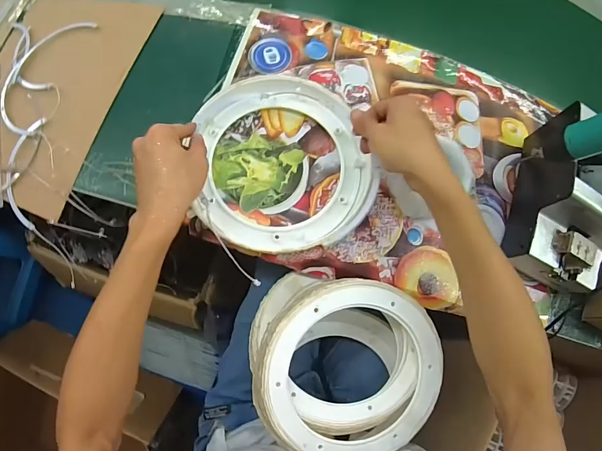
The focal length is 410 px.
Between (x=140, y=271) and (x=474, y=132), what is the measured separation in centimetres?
45.2

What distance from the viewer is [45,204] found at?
1.534ft

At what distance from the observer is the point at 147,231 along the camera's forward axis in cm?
34.0

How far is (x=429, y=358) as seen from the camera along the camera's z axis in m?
0.436

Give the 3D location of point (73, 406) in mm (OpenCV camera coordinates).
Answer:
(-197, 162, 294)

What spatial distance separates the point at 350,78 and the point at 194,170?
270 mm

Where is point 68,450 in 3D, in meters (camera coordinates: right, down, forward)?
(-0.202, 0.203, 0.279)

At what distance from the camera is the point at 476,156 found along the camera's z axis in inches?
20.13

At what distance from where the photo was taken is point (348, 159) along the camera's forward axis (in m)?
0.489

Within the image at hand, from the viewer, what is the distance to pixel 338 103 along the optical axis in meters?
0.496

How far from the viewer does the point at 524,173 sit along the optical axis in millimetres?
503

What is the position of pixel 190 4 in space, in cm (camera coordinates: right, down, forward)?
(-15.5, -34.0, 53.9)

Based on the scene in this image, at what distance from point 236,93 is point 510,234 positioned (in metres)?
0.387

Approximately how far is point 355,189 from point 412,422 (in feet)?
0.918

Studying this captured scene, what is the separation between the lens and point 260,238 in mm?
465

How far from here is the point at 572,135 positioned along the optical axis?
0.299m

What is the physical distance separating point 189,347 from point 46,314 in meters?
0.437
